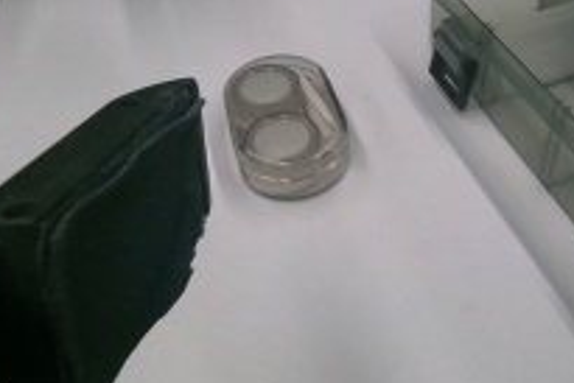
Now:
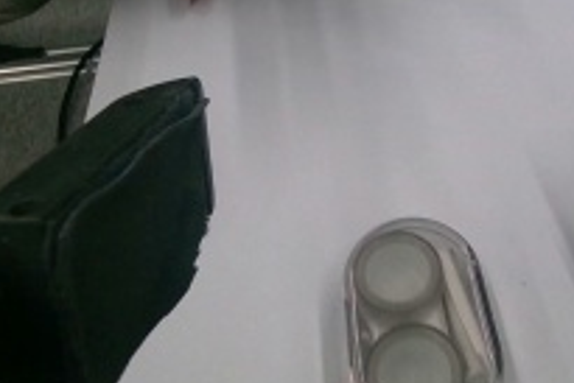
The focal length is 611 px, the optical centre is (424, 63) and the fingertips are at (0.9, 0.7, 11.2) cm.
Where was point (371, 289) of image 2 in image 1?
[244, 98]
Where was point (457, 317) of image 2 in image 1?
[312, 105]
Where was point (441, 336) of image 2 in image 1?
[299, 116]
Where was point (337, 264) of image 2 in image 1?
[217, 93]
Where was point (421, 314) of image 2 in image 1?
[284, 106]
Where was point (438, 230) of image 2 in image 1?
[296, 61]
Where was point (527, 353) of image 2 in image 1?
[370, 134]
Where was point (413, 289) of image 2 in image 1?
[277, 94]
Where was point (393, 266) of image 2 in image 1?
[261, 84]
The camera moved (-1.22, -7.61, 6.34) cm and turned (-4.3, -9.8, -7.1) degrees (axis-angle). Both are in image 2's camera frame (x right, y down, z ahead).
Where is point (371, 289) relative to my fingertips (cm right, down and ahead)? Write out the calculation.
Same point in image 1: (244, 98)
Lens distortion: small
Corrected for the turn = (244, 98) rotated by (4.3, 9.8, 7.1) degrees = (353, 36)
Shift in y = 36 - 289 = -253 px
Pixels from centre = 36 - 63 = -27 px
Depth = (focal length * move down - pixels from centre * move ahead) / shift = (611 * (-7.61) - (-27) * 6.34) / (-253) = (-4649.71 - (-171.18)) / (-253) = -4478.53 / (-253) = 17.7 cm
Right of the camera = (x - centre x) * depth / focal length = (371 - 424) * 17.7 / 611 = -1.5 cm
Down from the camera = (y - centre y) * depth / focal length = (289 - 63) * 17.7 / 611 = 6.5 cm
Offset = (right, down, depth) - fingertips = (-1.5, 6.5, 17.7) - (0.9, 0.7, 11.2) = (-2.4, 5.8, 6.5) cm
Between the fingers? no
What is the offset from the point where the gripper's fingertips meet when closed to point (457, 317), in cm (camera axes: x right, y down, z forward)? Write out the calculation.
Same point in image 1: (312, 105)
Lens distortion: small
Corrected for the turn = (312, 105) rotated by (4.3, 9.8, 7.1) degrees = (416, 51)
Shift in y = 51 - 317 = -266 px
Pixels from centre = 51 - 63 = -12 px
Depth = (focal length * move down - pixels from centre * move ahead) / shift = (611 * (-7.61) - (-12) * 6.34) / (-266) = (-4649.71 - (-76.08)) / (-266) = -4573.63 / (-266) = 17.2 cm
Right of the camera = (x - centre x) * depth / focal length = (457 - 424) * 17.2 / 611 = 0.9 cm
Down from the camera = (y - centre y) * depth / focal length = (317 - 63) * 17.2 / 611 = 7.2 cm
Offset = (right, down, depth) - fingertips = (0.9, 7.2, 17.2) - (0.9, 0.7, 11.2) = (0.0, 6.5, 6.0) cm
Between the fingers? no
